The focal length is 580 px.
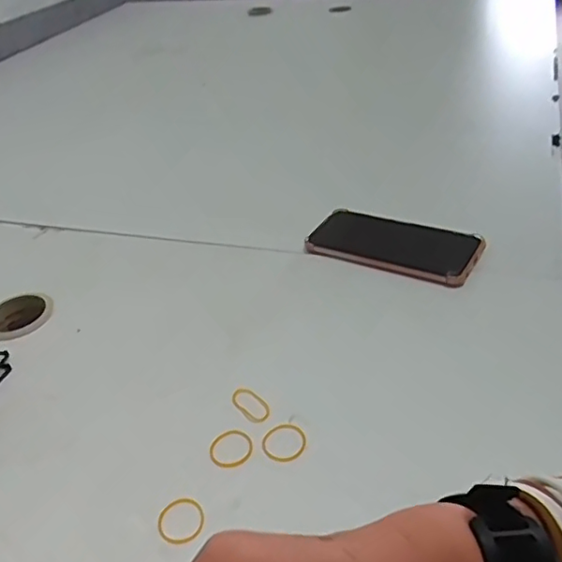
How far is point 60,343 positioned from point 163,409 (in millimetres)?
137

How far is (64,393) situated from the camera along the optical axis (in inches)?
18.86

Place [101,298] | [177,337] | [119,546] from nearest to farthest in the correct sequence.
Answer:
[119,546] → [177,337] → [101,298]

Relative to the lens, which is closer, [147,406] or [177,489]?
[177,489]

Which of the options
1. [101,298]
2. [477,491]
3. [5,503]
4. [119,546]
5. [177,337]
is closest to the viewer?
[477,491]

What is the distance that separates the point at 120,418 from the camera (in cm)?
44.9

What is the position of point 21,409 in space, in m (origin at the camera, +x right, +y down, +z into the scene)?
(-0.208, 0.103, 0.466)

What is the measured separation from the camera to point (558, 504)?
0.270 meters

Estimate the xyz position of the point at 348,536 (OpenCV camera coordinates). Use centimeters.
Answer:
(2.8, 10.4, 23.8)

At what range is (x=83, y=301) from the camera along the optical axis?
57.2 cm

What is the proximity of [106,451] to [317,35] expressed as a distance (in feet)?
4.770

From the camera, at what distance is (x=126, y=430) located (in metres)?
0.437

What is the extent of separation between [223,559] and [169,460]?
0.207 meters

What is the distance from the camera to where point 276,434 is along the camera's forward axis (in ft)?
1.360

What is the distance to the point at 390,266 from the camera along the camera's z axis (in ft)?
1.824

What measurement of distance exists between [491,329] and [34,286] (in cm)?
44.8

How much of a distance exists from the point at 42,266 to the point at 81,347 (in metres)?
0.148

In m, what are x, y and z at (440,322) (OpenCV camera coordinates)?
(0.147, 0.038, 0.535)

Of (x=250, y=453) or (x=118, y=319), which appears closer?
(x=250, y=453)

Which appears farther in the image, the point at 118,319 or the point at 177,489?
the point at 118,319

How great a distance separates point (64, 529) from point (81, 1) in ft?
5.362

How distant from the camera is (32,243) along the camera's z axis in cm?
67.2

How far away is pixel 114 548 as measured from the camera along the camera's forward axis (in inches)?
14.23
